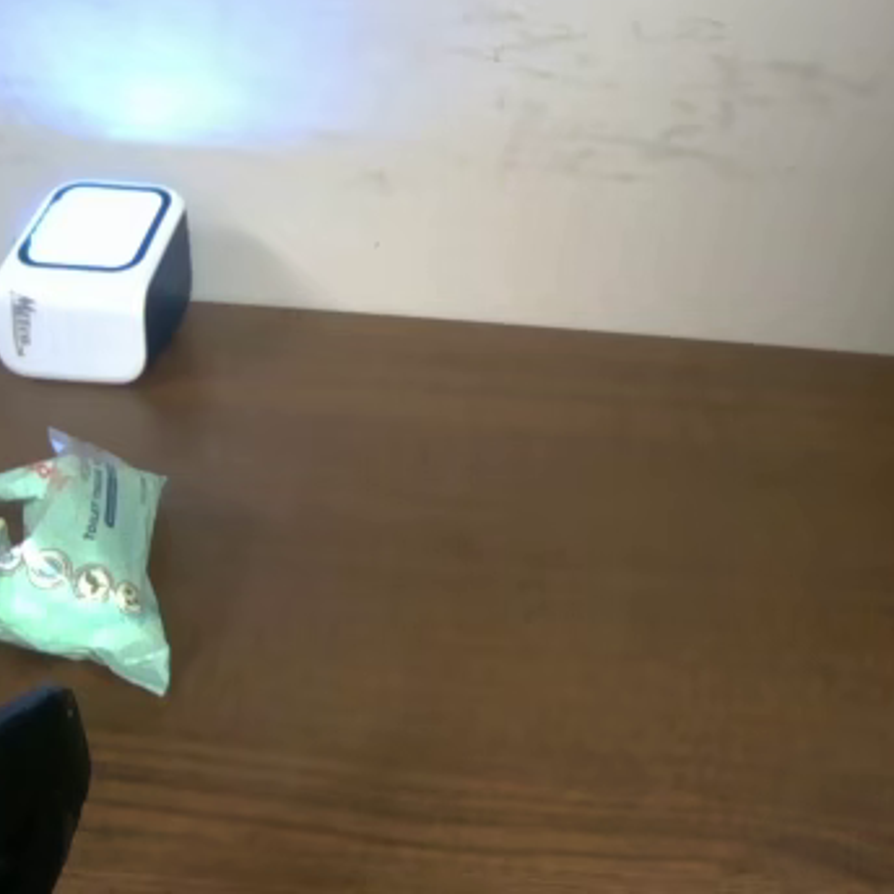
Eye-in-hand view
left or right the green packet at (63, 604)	left
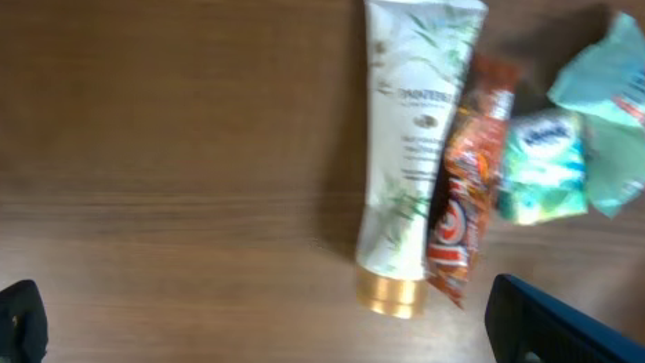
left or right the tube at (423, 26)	right
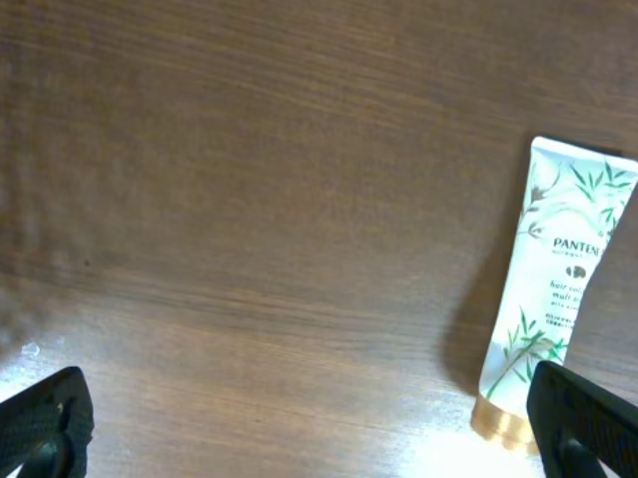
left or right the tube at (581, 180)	right
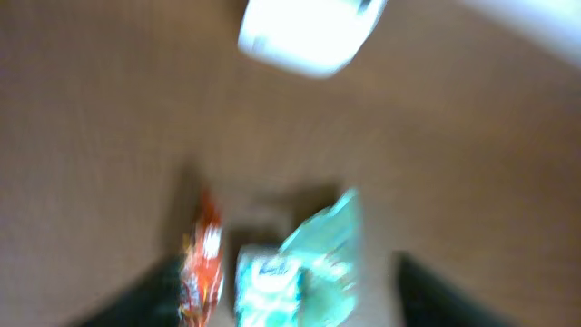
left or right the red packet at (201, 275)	left
